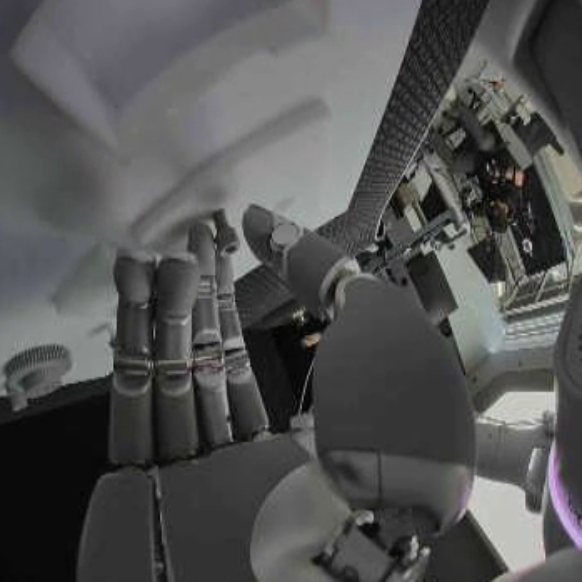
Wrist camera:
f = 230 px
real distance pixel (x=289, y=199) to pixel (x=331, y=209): 8 centimeters
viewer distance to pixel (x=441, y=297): 115 centimeters
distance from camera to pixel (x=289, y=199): 16 centimeters
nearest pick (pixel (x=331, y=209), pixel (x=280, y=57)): pixel (x=280, y=57)
